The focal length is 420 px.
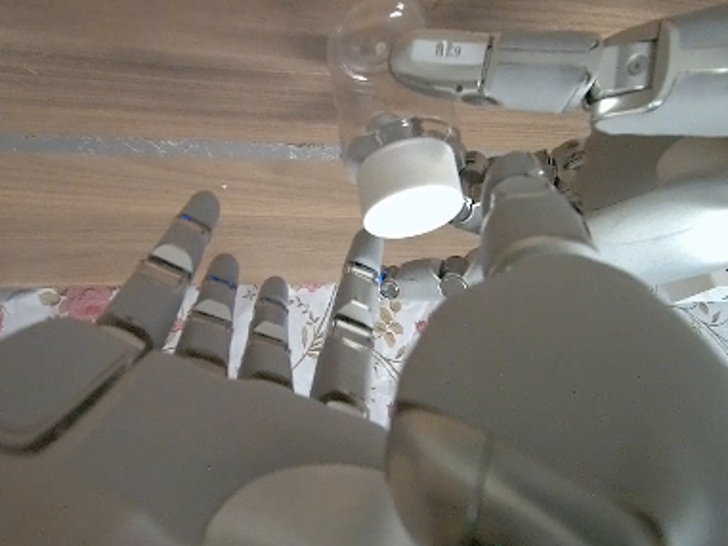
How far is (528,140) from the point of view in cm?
37.4

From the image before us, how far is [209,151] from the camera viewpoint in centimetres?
31.7

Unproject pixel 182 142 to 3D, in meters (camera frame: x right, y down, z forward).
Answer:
(-0.136, -0.090, 0.303)

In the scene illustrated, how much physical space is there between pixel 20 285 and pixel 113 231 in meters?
0.178

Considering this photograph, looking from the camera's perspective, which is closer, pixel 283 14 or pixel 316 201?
pixel 283 14

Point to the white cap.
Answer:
[413, 182]

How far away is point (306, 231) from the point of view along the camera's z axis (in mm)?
452

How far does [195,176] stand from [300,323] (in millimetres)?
271

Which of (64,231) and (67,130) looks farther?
(64,231)

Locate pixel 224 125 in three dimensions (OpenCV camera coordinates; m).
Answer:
(-0.101, -0.098, 0.296)

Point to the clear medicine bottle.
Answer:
[385,73]

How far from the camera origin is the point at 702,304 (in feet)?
2.663

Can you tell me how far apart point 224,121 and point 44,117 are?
0.384 feet

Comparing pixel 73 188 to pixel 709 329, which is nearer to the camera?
pixel 73 188

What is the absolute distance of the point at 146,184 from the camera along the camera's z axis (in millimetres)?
335

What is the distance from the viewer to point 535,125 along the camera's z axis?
35.9 cm

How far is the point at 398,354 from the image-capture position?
0.600 metres

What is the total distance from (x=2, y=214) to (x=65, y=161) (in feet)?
0.340

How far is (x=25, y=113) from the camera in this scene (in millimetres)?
253
